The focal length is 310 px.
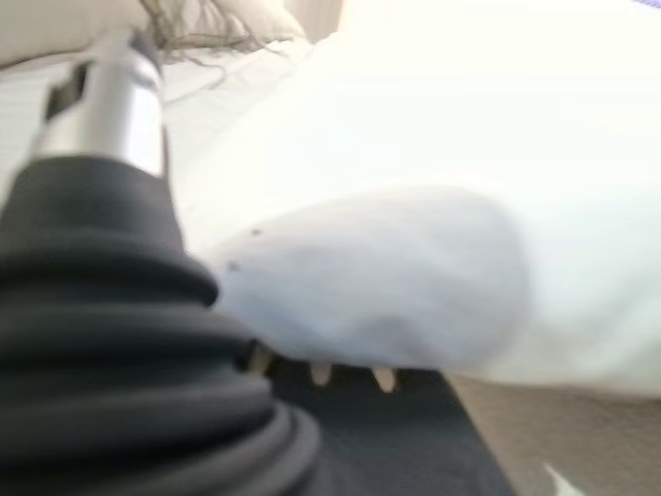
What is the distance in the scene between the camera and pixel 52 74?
0.495 m

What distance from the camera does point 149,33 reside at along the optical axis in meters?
0.746

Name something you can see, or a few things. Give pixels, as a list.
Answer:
- duvet [391, 279]

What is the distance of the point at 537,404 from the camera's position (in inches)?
7.75

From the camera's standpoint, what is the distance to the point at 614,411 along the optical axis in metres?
0.197

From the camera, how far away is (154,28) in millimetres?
759
